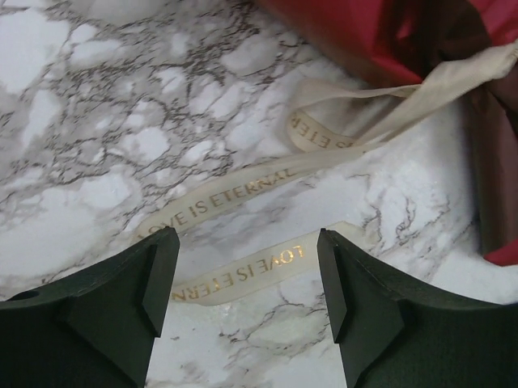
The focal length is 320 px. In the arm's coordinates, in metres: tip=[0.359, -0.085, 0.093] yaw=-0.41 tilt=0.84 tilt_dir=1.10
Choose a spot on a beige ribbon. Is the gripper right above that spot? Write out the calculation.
Beige ribbon: pixel (261, 270)
Where the gripper would land: (243, 220)
Gap right in the image ~ 0.013 m
Gap up in the image ~ -0.037 m
Image right, in the arm's axes = (cos(yaw), sin(yaw)) = (cos(-0.41), sin(-0.41)) = (0.917, -0.399)
Image up, in the arm's axes = (-sin(yaw), cos(yaw)) = (0.399, 0.917)
Move = gap right * image right + gap up * image up = 0.013 * (0.917, -0.399) + (-0.037) * (0.399, 0.917) = (-0.003, -0.039) m
New position = tip + move = (0.359, -0.085) + (-0.003, -0.039) = (0.356, -0.124) m
Distance to move = sqrt((-0.003)**2 + (-0.039)**2) = 0.039 m
Lined up (within 0.02 m)? 0.039 >= 0.02, so no
